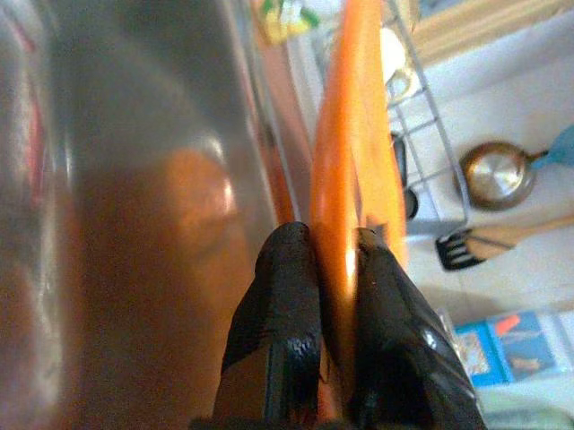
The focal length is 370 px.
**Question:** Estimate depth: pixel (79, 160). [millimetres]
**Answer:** 240 mm.

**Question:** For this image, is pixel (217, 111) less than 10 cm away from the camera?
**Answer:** No.

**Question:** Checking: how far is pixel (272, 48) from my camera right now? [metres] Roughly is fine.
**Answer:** 0.32 m.

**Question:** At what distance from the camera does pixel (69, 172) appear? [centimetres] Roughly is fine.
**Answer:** 24 cm.

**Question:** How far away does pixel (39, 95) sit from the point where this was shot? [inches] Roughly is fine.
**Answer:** 10 in.

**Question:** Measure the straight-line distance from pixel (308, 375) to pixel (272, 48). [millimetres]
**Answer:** 317 mm.

